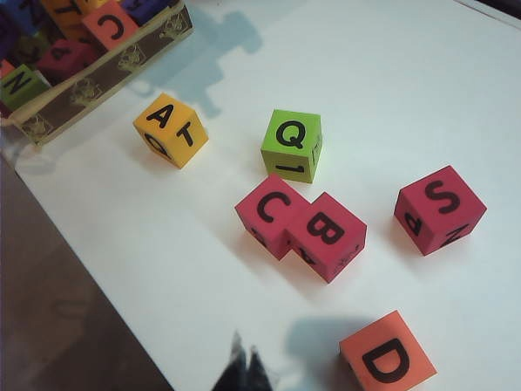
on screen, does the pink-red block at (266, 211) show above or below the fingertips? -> above
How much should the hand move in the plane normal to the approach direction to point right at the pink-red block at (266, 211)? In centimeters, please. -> 1.2 to the left; 10.9 down
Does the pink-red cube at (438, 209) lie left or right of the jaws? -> right
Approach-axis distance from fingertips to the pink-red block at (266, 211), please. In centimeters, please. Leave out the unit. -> 24.2
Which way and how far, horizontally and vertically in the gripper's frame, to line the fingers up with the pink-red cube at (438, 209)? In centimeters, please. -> 13.5 to the right; 9.5 down
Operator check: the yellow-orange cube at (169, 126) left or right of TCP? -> left
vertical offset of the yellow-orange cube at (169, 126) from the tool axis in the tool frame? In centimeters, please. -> 6.4 down
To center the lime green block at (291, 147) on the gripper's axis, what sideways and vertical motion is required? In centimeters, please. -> 1.0 to the right; 7.0 down
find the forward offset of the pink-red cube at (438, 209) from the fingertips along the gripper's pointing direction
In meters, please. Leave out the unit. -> 0.227
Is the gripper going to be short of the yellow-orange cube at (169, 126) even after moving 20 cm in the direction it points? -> yes
